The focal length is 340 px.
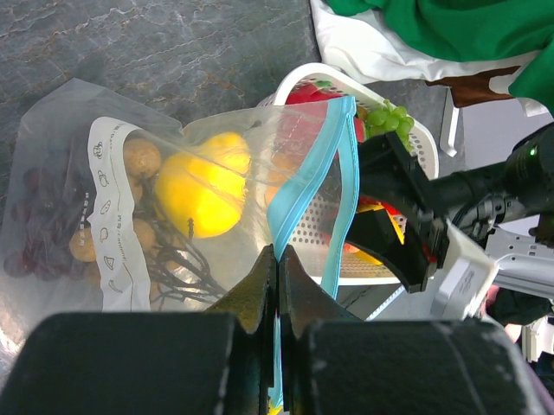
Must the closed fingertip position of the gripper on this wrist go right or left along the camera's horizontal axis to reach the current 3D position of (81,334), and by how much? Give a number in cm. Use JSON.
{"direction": "left", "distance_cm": 1.8}

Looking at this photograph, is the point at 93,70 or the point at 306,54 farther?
the point at 306,54

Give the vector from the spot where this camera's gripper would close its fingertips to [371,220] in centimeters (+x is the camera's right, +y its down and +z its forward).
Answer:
(9.9, -0.6, 21.8)

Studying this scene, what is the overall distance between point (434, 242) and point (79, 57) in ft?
1.123

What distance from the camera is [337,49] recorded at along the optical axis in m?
0.470

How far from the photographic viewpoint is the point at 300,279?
104mm

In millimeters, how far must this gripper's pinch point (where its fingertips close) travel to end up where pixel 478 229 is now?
234

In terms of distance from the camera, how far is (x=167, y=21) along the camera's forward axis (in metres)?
0.337

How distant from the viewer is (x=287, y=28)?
1.424ft

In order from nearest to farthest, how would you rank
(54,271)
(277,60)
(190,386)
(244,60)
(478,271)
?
(190,386)
(478,271)
(54,271)
(244,60)
(277,60)

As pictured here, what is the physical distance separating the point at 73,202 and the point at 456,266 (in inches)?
12.61

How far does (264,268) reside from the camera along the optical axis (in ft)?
0.377

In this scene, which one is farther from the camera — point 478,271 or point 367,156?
point 367,156

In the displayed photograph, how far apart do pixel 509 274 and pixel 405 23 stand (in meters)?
0.681

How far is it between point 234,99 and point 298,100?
78 millimetres

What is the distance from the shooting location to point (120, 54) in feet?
1.026

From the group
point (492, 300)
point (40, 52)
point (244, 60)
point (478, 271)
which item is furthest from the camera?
point (492, 300)

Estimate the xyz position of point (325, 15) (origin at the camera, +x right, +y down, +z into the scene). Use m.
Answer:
(0.057, -0.257, 0.449)

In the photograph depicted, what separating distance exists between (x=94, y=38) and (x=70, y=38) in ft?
0.063

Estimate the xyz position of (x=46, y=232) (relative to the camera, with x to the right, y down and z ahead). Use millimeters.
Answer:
(-203, 20, 289)

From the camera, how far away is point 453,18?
0.449 m

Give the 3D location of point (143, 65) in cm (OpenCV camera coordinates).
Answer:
(-13.4, -13.9, 32.6)

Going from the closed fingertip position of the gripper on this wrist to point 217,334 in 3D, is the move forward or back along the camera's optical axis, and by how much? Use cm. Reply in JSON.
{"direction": "back", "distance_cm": 11.6}

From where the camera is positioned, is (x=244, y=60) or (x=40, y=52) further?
(x=244, y=60)

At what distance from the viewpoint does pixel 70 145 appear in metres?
0.294

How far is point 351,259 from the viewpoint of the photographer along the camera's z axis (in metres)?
0.536

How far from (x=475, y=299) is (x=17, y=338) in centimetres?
36.4
